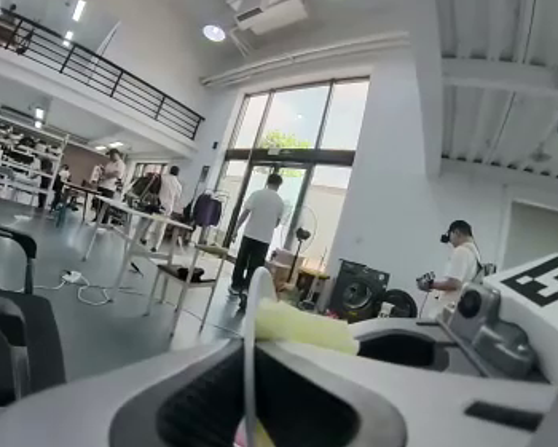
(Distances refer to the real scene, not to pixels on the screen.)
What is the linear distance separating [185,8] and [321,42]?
3318mm

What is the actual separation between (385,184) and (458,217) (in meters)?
1.17

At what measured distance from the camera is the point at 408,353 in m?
0.14

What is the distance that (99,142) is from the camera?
5254 mm

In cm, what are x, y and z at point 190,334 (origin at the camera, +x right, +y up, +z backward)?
(-64.3, -83.4, -161.8)

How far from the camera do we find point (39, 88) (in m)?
2.89

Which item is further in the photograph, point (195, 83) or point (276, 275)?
point (195, 83)

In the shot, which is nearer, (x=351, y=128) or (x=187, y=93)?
(x=351, y=128)

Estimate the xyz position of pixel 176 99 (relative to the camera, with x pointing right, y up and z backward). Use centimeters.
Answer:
(-262.3, 327.6, -552.5)

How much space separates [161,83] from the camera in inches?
199.70

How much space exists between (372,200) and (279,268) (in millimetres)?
1799

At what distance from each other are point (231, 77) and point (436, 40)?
5537mm

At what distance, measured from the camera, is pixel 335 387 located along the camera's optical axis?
0.07 meters

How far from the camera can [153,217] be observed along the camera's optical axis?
5.414 feet

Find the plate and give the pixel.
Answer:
[252, 382]

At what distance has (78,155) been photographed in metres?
4.63

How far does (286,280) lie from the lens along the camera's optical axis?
3.67 m
